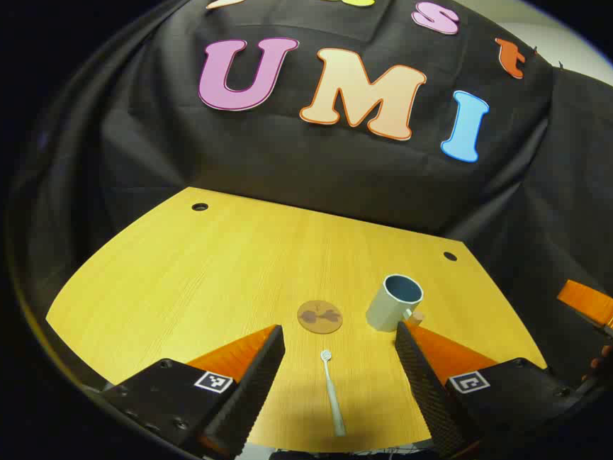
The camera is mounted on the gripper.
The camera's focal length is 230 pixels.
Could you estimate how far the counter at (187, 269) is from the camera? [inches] 15.4
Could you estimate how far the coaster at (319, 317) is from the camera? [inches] 14.1
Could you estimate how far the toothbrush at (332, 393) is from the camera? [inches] 9.2
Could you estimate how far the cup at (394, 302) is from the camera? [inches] 12.2
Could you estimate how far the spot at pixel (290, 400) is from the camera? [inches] 8.8
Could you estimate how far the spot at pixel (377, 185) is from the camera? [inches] 27.9
